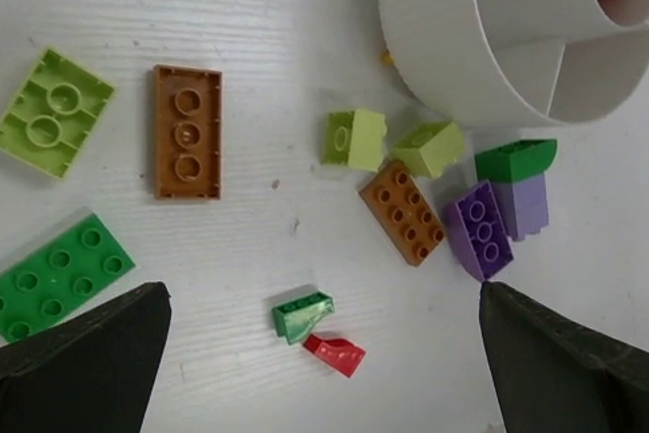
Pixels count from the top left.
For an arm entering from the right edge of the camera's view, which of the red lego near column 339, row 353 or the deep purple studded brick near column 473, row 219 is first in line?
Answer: the deep purple studded brick
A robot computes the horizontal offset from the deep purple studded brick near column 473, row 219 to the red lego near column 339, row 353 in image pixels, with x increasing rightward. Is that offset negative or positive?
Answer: negative
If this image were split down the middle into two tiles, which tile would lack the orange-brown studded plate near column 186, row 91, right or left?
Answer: right
